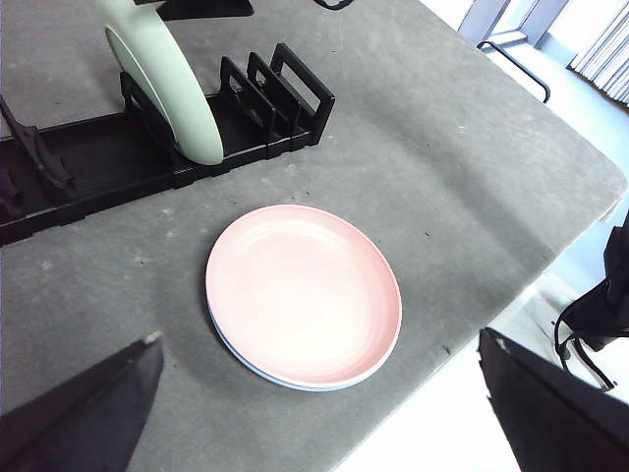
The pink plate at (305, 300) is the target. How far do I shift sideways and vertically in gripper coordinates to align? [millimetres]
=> It's 18 mm left and 152 mm down in the gripper's frame.
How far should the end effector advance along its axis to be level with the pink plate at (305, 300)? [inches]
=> The pink plate at (305, 300): 11.9 in.
